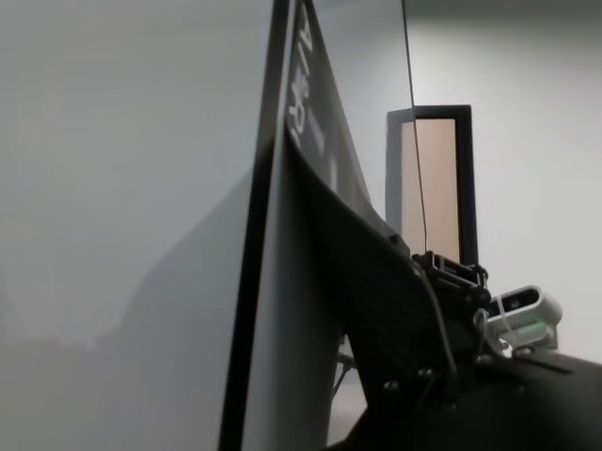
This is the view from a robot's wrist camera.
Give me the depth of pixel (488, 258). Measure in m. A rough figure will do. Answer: Roughly 1.92 meters.
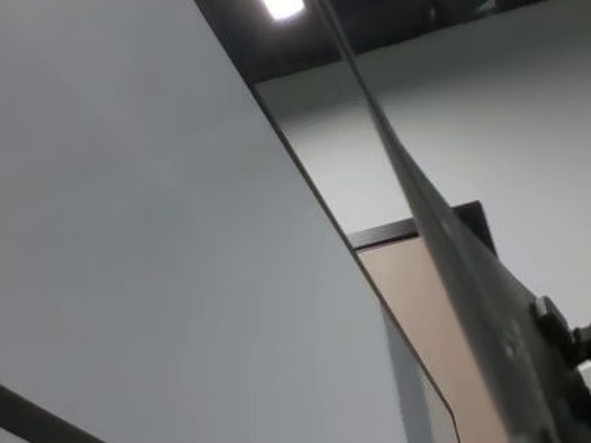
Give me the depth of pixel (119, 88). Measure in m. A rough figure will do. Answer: Roughly 0.52 meters.
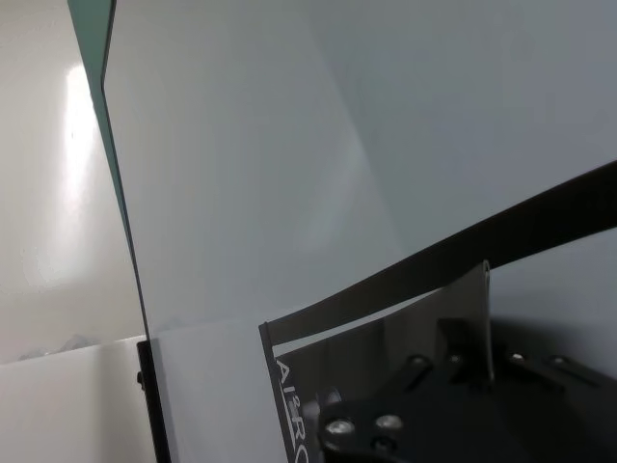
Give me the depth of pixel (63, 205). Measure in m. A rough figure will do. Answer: Roughly 1.25 meters.
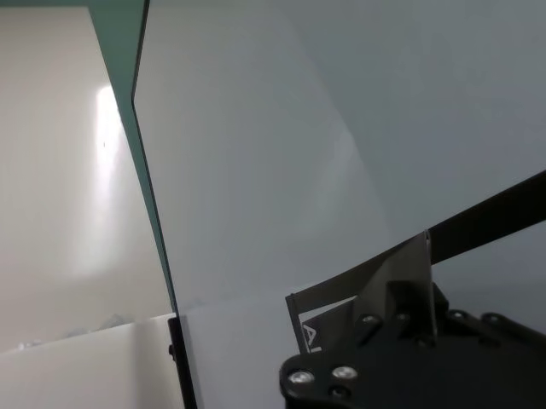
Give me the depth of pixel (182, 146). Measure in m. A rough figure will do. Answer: Roughly 0.65 meters.
